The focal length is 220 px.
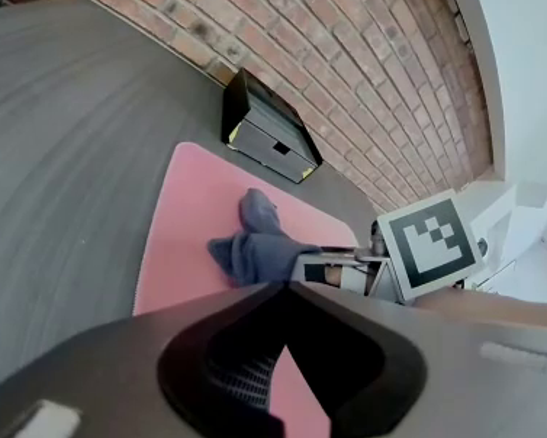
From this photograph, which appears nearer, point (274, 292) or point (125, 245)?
point (274, 292)

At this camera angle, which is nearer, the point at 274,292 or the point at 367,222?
the point at 274,292

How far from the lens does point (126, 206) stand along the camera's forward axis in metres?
0.179

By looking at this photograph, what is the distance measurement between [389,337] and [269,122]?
412 millimetres

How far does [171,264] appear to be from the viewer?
0.605 feet

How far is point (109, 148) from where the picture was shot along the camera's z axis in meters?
0.191

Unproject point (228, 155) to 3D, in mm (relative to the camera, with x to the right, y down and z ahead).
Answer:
(-76, -103, 348)

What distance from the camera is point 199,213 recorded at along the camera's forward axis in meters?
0.238

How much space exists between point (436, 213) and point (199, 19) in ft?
1.957

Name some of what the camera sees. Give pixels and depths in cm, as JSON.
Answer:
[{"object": "cloth", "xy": [247, 250], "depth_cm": 22.8}]

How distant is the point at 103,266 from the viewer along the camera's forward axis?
5.61 inches

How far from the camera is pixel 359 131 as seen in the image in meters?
0.685

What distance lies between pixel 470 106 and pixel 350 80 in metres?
0.615

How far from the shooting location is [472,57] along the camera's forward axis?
47.0cm

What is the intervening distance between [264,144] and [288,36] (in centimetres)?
32.8

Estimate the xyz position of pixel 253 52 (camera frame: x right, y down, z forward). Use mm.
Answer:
(-56, -417, 453)

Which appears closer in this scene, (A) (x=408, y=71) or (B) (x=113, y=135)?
(B) (x=113, y=135)

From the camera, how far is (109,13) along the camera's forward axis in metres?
0.300
